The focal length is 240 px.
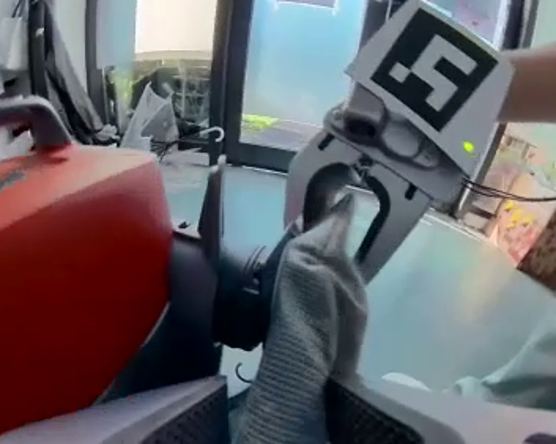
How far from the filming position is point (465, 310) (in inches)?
28.87

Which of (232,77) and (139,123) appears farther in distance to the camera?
(232,77)

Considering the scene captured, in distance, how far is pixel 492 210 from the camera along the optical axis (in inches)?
58.00

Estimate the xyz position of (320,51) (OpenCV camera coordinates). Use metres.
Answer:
(0.239, -1.006, 1.275)

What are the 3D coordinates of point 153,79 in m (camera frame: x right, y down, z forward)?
(-0.905, -1.088, 1.581)

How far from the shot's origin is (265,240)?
910 millimetres

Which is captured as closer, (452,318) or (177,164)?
(452,318)

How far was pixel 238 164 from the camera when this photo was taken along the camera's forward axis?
162.9cm

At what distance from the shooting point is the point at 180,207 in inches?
40.94

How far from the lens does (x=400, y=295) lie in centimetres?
76.5

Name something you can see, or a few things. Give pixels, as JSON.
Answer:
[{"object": "dust bag", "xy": [304, 321]}]

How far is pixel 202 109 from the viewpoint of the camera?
164.6 cm

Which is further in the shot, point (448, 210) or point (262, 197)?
point (448, 210)

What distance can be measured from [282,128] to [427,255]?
1125mm

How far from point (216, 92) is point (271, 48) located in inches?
16.50

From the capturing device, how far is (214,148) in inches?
61.25

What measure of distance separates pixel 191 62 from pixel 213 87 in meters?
0.304

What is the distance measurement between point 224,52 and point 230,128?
1.523 feet
